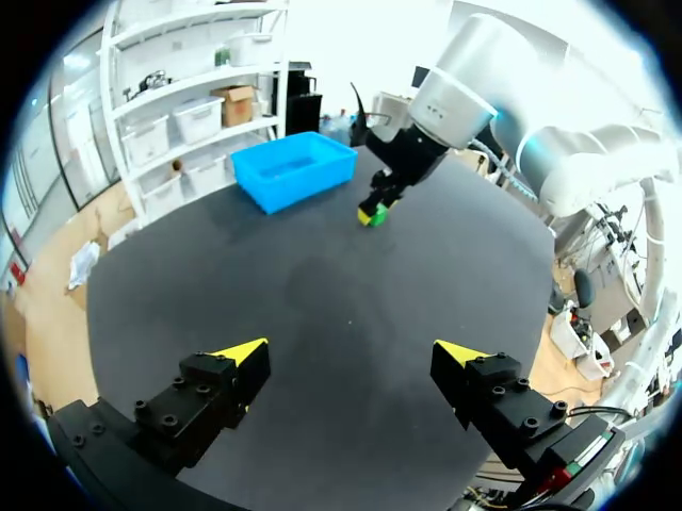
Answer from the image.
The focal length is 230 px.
How far does the spot at pixel (391,148) lie from the point of view of this shot (inches)? Round it.
Answer:
about 11 in
How far from the camera would you say the spot at pixel (421,421) is (inches)? Round it.
Answer:
about 8 in
Q: distance between the spot at pixel (484,262) and the spot at pixel (391,148) (inches)? Round it.
Answer:
about 11 in
Check: the spot at pixel (360,244) nearer than 6 in to camera? Write 1 for yes and 0 for no.
Answer:
0
distance from camera to the spot at pixel (484,262) (inches)? Round it.
Answer:
about 16 in
